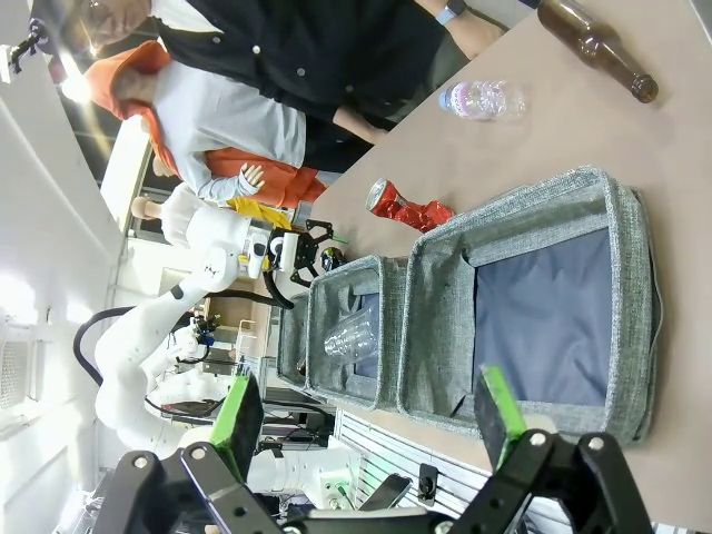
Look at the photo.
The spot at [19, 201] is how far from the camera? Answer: Roughly 2.039 m.
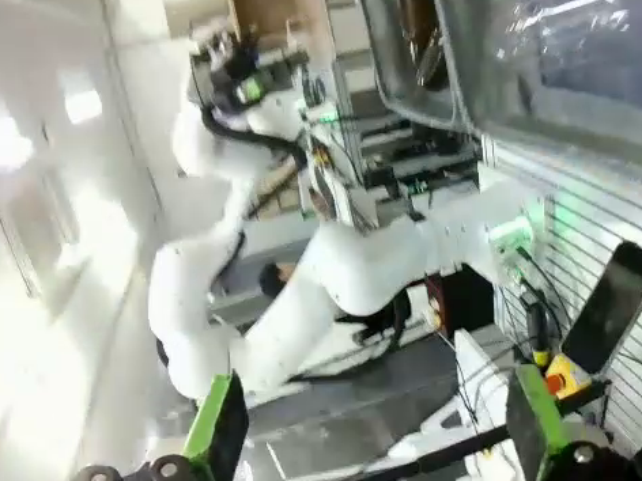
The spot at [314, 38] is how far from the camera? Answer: Roughly 2.290 m.
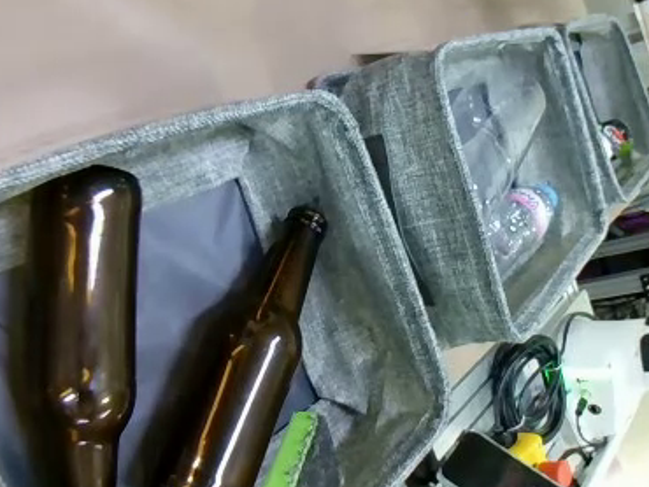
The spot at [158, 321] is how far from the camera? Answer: Roughly 0.351 m.
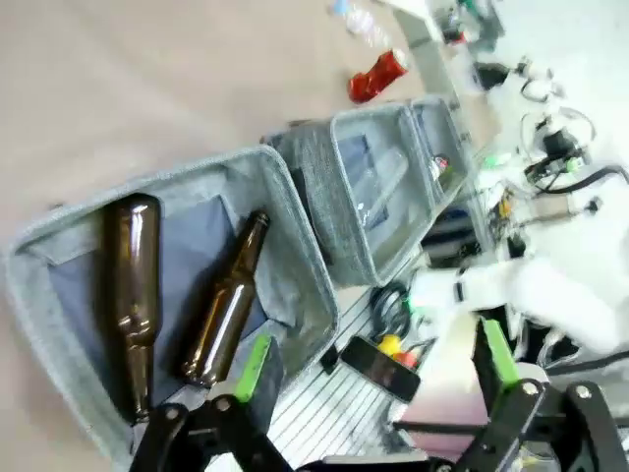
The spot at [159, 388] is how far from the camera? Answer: Roughly 0.301 m.
